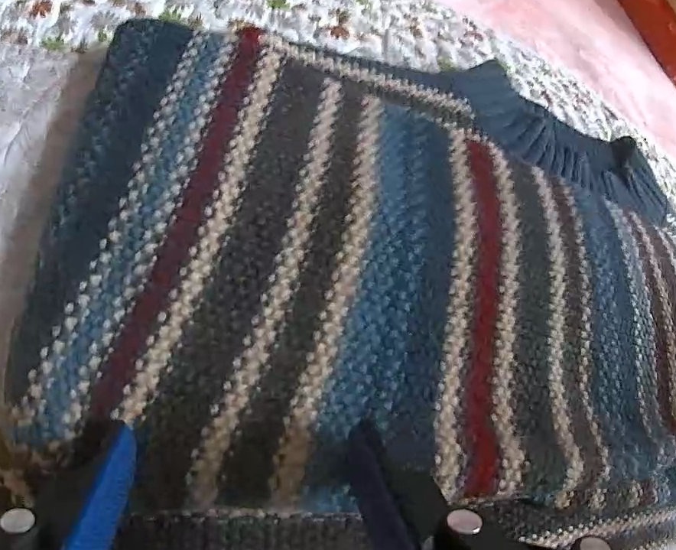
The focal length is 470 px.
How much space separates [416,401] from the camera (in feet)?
0.453

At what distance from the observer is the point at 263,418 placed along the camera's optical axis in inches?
4.80

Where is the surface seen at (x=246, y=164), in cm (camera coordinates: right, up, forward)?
(-3.0, 3.8, 15.6)

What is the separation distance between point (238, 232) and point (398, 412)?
7.3cm

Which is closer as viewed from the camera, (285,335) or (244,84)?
(285,335)

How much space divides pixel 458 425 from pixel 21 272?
0.150 meters

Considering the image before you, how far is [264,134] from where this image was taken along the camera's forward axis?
0.538 feet

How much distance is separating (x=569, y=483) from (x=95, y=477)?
0.152 meters

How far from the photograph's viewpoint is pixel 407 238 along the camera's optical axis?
163mm

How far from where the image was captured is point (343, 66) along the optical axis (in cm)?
20.1

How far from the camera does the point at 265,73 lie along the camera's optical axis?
0.581ft

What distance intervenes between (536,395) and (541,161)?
0.430 feet

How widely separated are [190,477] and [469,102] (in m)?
0.210

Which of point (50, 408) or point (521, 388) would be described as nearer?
point (50, 408)

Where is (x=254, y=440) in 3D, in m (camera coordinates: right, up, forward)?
(-0.021, -0.044, 0.118)

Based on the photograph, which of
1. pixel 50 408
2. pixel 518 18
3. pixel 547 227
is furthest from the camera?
pixel 518 18

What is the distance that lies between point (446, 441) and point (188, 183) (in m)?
0.114

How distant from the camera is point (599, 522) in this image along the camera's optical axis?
0.525 feet

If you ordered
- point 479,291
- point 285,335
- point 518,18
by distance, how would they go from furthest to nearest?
point 518,18
point 479,291
point 285,335

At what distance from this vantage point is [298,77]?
0.183 m

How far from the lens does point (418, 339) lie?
0.148 m

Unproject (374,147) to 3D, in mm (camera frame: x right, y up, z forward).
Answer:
(15, 50, 179)
